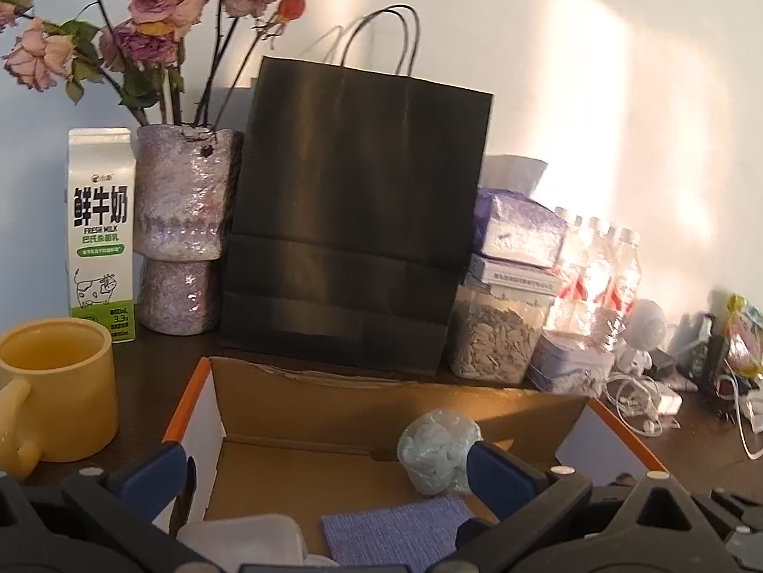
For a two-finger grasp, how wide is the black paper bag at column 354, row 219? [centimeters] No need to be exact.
26 centimeters
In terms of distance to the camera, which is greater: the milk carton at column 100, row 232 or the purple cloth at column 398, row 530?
the milk carton
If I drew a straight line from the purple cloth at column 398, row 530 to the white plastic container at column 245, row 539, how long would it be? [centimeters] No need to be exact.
11 centimeters
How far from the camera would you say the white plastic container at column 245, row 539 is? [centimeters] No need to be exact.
18 centimeters
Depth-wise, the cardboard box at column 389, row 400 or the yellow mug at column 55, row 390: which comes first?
the yellow mug
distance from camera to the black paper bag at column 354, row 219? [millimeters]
456 millimeters
